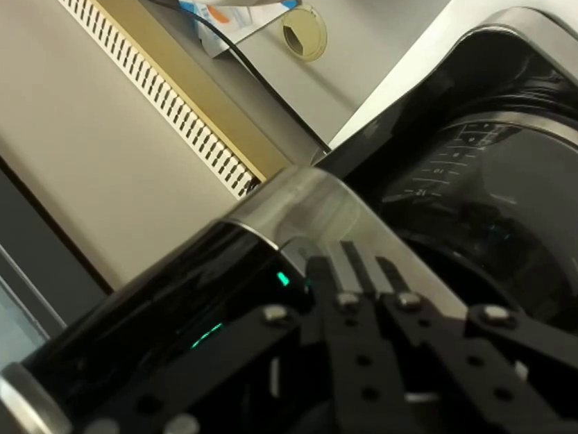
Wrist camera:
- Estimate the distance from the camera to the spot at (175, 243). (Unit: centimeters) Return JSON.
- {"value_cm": 60.4}
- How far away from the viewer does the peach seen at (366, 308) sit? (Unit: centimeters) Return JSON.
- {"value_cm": null}
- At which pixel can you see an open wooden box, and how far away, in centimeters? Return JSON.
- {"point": null, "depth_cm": null}
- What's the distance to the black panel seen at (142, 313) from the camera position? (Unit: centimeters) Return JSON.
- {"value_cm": 16.1}
